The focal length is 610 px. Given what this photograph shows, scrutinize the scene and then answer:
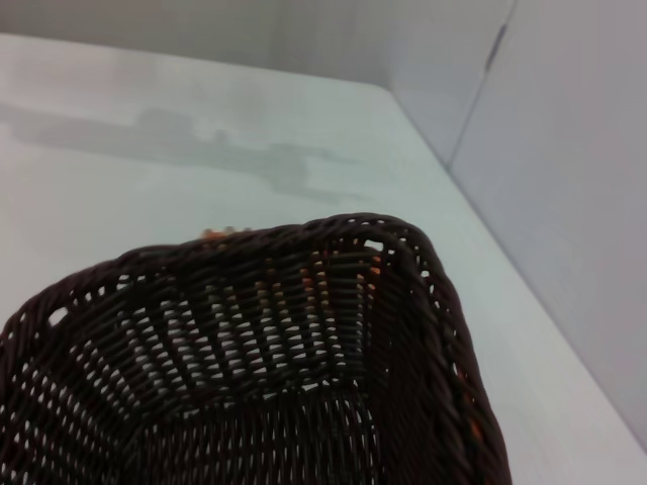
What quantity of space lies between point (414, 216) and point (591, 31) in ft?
0.723

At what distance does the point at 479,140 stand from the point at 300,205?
21.8 cm

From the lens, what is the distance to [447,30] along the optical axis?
0.723 m

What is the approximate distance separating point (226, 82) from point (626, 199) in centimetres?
49.7

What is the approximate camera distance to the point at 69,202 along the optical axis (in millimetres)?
503

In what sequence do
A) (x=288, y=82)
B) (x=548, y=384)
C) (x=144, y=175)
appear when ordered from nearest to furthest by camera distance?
(x=548, y=384), (x=144, y=175), (x=288, y=82)

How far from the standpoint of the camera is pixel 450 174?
717mm

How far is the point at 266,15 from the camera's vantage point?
34.60 inches

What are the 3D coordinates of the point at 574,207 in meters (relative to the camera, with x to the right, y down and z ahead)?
(0.201, -0.030, 0.507)

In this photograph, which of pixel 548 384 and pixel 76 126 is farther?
pixel 76 126

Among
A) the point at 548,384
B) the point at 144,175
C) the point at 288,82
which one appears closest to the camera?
the point at 548,384

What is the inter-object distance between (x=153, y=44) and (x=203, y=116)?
0.288 meters

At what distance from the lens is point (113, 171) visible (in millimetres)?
554

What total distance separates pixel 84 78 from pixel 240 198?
26.1cm

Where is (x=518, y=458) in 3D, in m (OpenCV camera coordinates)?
(0.121, 0.138, 0.397)

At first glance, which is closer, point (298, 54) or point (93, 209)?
point (93, 209)

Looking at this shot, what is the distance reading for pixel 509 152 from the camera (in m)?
0.608

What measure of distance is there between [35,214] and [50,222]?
0.014 metres

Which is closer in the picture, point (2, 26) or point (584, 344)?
point (584, 344)

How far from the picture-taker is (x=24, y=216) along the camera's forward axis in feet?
1.560

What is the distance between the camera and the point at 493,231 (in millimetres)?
623

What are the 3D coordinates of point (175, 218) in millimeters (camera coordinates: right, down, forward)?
(-131, -21, 520)

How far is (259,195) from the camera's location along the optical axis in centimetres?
58.0
